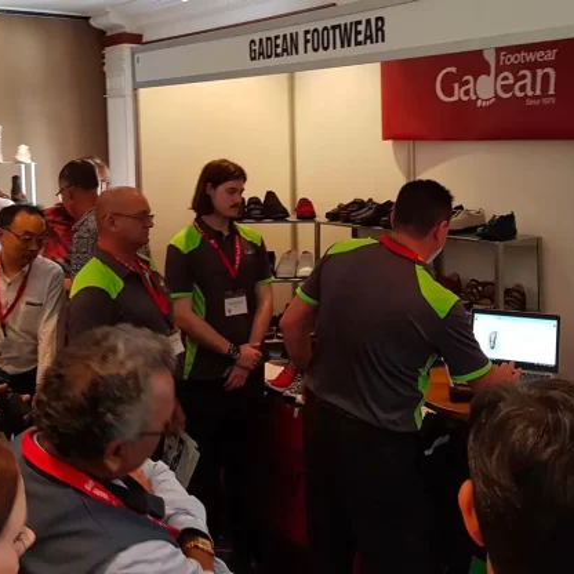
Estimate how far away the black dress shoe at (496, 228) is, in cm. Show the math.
Edge pixels: (475, 233), (516, 225)
Physical size across the view ≈ 17.7 cm
Size in pixels = √((516 - 475)² + (233 - 225)²) = 42 px
Focal length ≈ 910 px
Depth = focal length · physical size / size in pixels = 910 · 17.7 / 42 = 383.5 cm
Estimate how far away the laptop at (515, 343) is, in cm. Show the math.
Edge pixels: (473, 333), (560, 333)
Physical size across the view ≈ 35.5 cm
Size in pixels = 560 - 473 = 87 px
Depth = focal length · physical size / size in pixels = 910 · 35.5 / 87 = 371.3 cm
